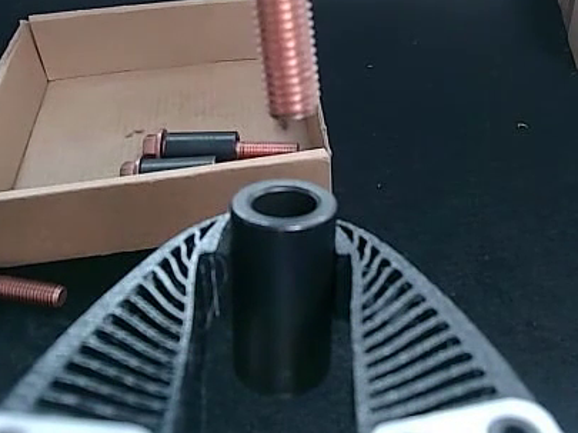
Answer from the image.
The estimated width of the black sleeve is 0.019 metres.
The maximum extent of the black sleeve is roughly 0.041 metres.
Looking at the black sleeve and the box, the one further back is the box.
